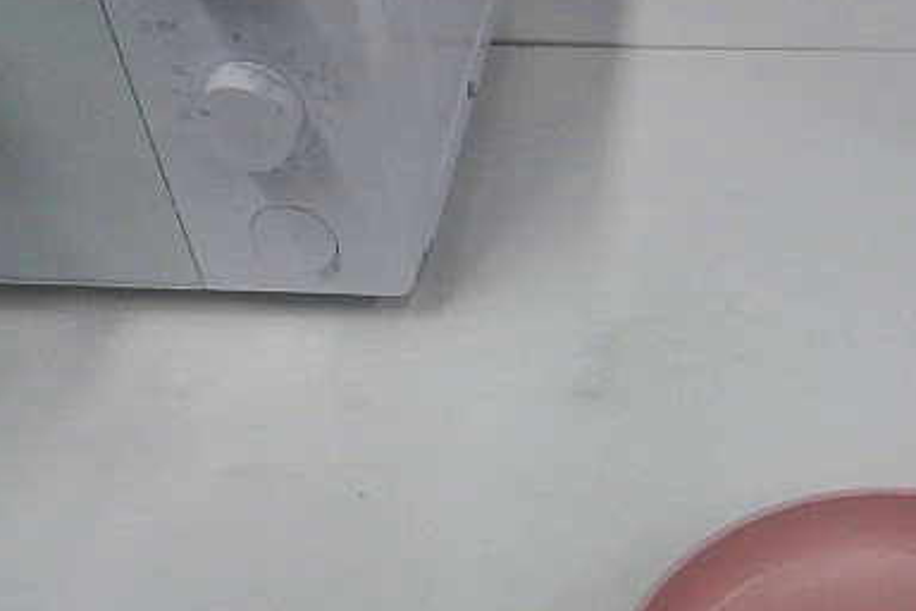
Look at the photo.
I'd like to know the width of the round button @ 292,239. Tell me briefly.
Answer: 3.5 cm
